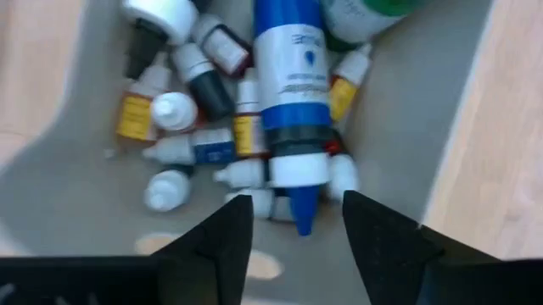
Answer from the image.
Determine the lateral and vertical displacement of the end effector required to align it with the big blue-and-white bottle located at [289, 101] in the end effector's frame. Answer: Left: 0.3 centimetres / up: 3.3 centimetres.
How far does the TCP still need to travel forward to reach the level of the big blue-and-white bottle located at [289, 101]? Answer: About 3.4 centimetres.
